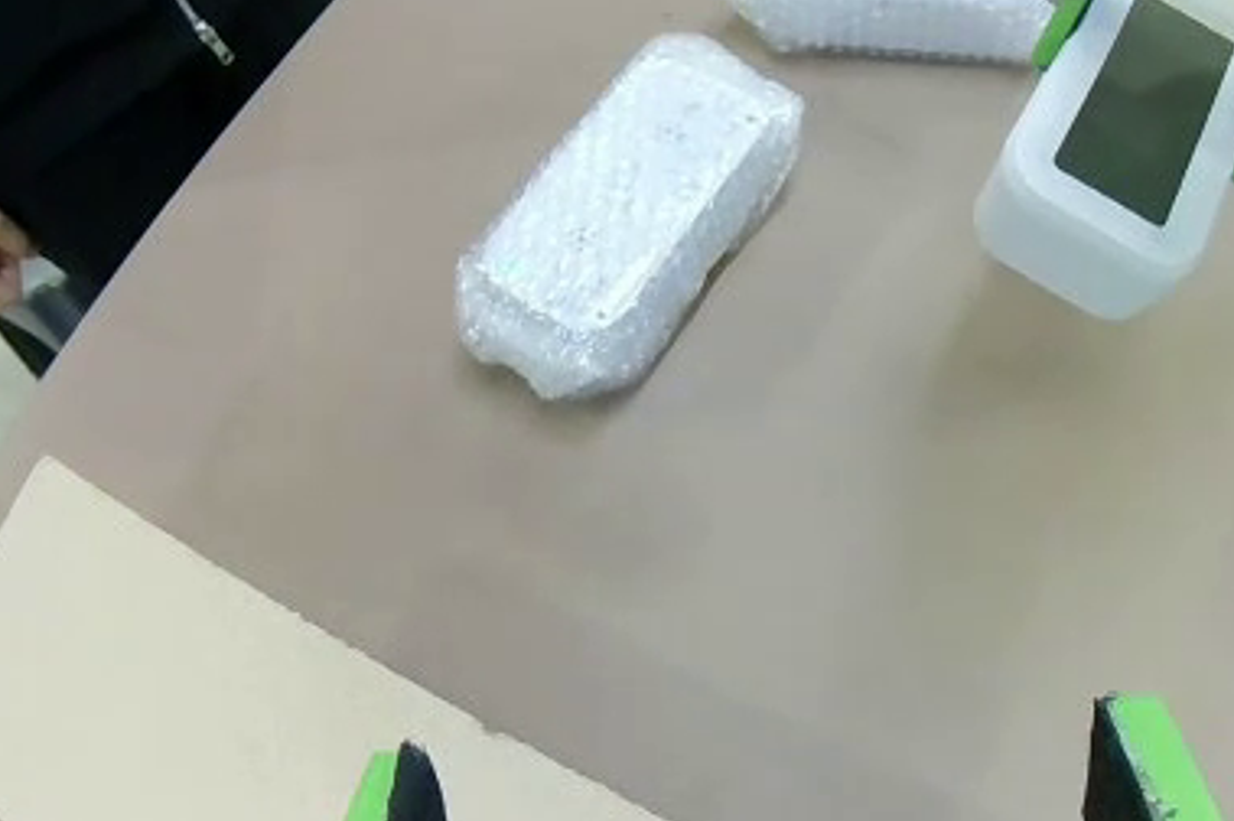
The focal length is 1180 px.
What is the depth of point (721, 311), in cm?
51.9
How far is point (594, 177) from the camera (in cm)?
48.9
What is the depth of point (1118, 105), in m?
0.357
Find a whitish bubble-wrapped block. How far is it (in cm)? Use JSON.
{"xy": [577, 288], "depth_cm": 46.9}
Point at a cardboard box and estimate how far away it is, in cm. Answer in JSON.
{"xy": [122, 754], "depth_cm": 34.4}
